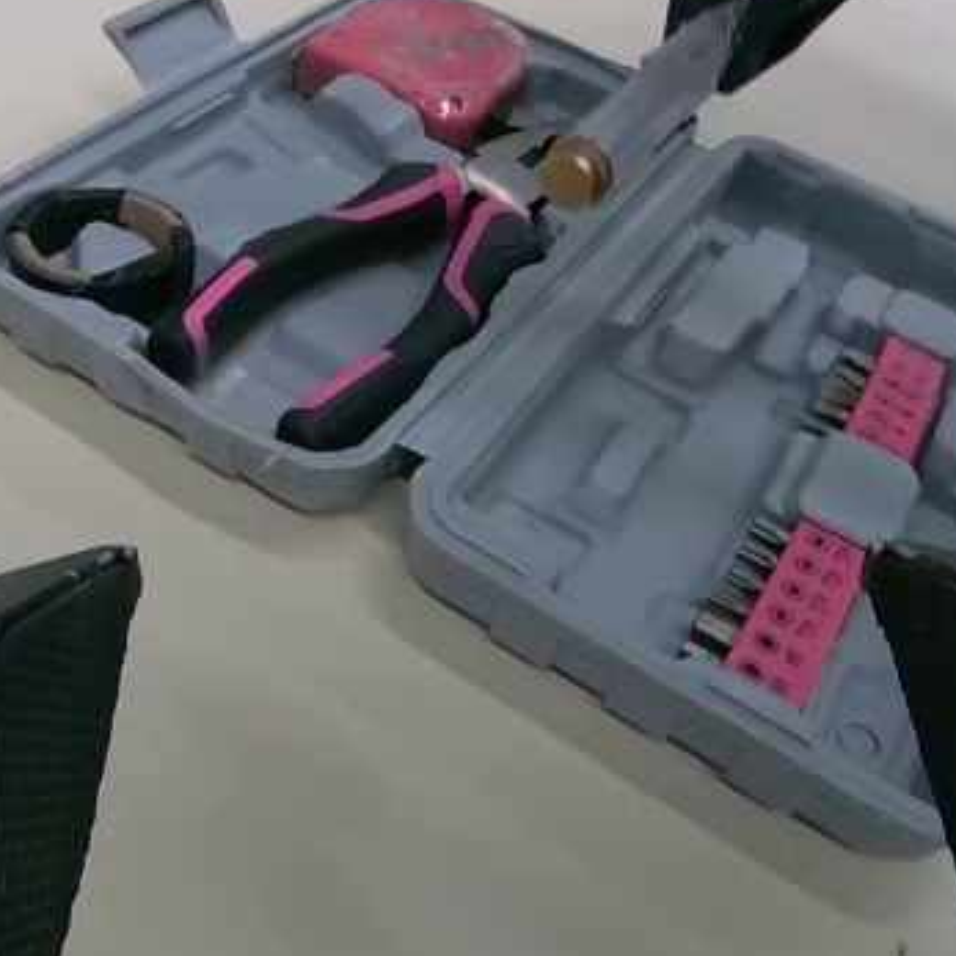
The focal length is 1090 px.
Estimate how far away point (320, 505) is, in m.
0.217
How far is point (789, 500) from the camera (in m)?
0.226
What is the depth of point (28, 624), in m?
0.077
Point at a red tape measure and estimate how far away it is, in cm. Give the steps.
Pixel: (411, 50)
Endpoints: (327, 25), (518, 96)
Span in pixels = √((518 − 327)² + (96 − 25)²) = 204 px
Real span ≈ 6.1 cm
Distance = focal length × real span / span in pixels = 1090 × 6.1 / 204 = 32.6 cm
